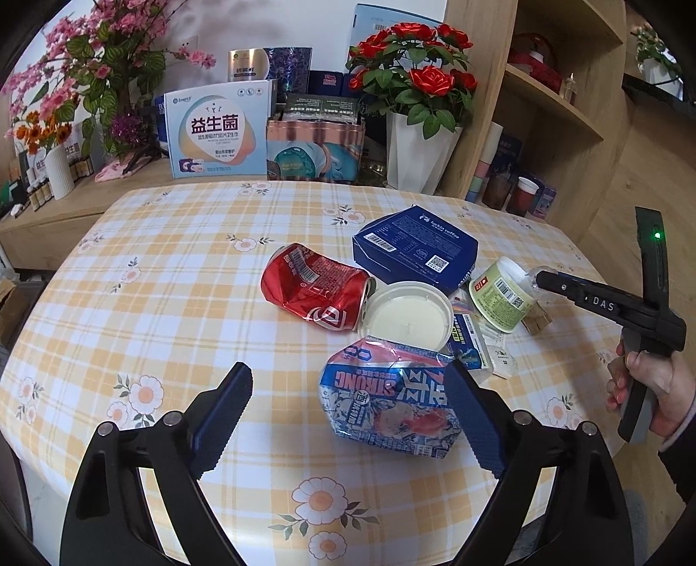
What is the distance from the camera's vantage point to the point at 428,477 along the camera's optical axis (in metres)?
0.168

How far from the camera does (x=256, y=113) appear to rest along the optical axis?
471mm

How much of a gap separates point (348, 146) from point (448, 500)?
0.562 m

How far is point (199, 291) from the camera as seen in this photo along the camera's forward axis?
27.2 cm

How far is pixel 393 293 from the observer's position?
0.270 meters

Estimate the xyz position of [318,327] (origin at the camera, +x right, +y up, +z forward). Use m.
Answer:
(-0.027, -0.037, 0.263)

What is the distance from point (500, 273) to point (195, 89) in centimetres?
68.2

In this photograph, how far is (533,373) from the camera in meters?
0.249

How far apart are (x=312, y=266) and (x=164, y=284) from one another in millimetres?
186

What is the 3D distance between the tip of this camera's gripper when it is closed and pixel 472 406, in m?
0.067

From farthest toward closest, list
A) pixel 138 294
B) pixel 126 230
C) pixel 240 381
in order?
1. pixel 126 230
2. pixel 138 294
3. pixel 240 381

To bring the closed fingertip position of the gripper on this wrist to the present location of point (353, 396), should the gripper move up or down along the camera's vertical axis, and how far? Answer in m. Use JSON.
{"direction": "down", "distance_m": 0.046}

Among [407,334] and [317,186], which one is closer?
[407,334]

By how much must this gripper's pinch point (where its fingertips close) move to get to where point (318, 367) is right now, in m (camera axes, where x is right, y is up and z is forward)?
(-0.025, -0.035, 0.101)

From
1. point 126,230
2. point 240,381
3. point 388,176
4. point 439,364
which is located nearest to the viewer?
point 240,381

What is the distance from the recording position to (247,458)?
164mm

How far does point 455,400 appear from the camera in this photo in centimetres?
9.3

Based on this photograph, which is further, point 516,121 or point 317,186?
point 516,121

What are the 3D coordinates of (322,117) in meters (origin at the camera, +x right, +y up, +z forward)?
(-0.056, 0.408, 0.541)

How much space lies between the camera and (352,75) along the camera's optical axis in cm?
55.4

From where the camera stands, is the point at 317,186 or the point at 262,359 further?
the point at 317,186

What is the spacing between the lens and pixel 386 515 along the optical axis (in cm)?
14.4

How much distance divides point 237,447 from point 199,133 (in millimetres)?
635

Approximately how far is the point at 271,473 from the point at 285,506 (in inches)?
1.11

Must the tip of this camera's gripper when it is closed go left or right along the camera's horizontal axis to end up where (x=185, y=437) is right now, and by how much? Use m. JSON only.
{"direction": "left", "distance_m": 0.048}

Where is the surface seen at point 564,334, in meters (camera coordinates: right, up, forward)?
(0.331, -0.068, 0.301)

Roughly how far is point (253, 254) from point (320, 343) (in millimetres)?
155
